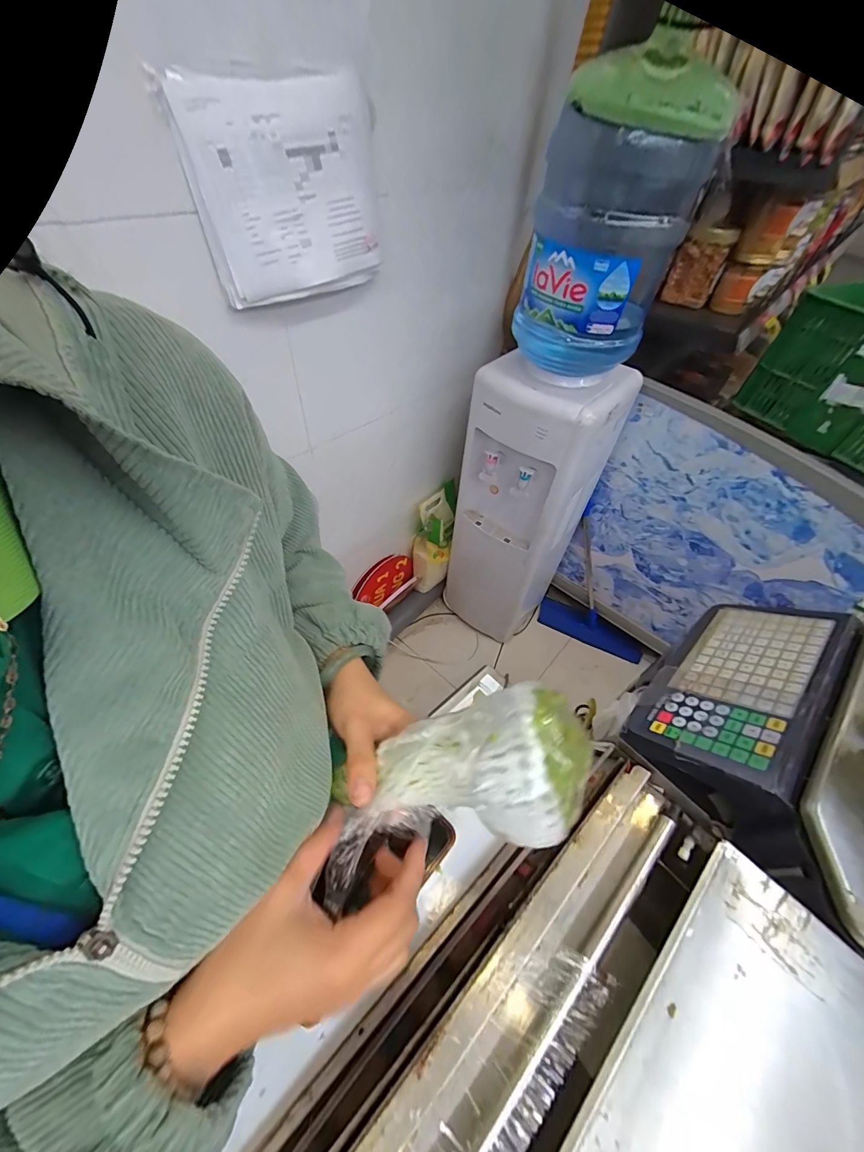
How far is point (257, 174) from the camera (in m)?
0.574
